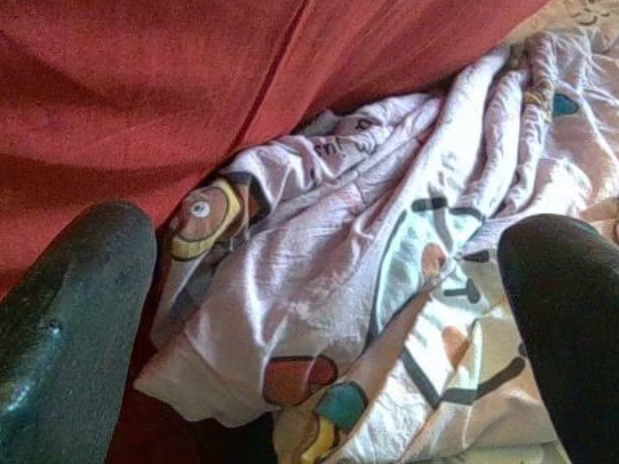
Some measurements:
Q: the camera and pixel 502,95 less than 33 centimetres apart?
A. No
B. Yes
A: A
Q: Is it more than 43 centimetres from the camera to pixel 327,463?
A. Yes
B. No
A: B
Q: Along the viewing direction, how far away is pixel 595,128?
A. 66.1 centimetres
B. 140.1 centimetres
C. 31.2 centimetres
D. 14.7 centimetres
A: A
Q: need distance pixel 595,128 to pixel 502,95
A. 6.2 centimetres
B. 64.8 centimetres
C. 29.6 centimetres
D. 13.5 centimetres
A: D
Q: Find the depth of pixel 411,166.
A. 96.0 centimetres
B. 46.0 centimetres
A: B
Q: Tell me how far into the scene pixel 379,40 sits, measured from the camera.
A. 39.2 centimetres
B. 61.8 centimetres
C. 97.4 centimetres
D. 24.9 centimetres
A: A
